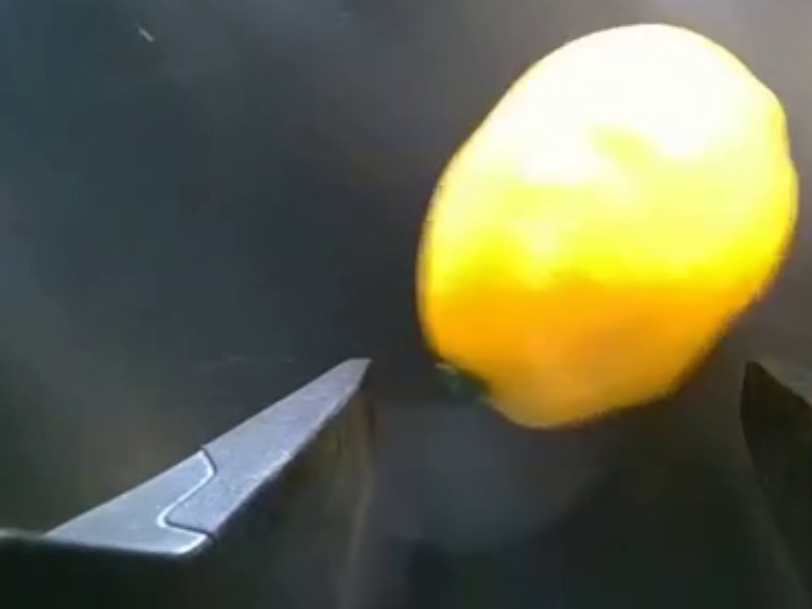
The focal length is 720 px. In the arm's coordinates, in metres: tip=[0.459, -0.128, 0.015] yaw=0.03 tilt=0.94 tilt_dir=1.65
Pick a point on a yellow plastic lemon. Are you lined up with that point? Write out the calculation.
Yellow plastic lemon: pixel (612, 210)
Going straight down, the gripper lands at: (575, 390)
Gap right in the image ≈ 0.005 m
Gap up in the image ≈ 0.012 m
Image right, in the arm's axes = (cos(yaw), sin(yaw)) = (cos(0.03), sin(0.03)) = (1.000, 0.030)
Image up, in the arm's axes = (-sin(yaw), cos(yaw)) = (-0.030, 1.000)
Move = gap right × image right + gap up × image up = 0.005 × (1.000, 0.030) + 0.012 × (-0.030, 1.000) = (0.005, 0.012) m
Target = tip + move = (0.459, -0.128) + (0.005, 0.012) = (0.464, -0.116) m
Distance to move = √(0.005² + 0.012²) = 0.013 m
Lined up (within 0.02 m)? 0.013 < 0.02, so yes
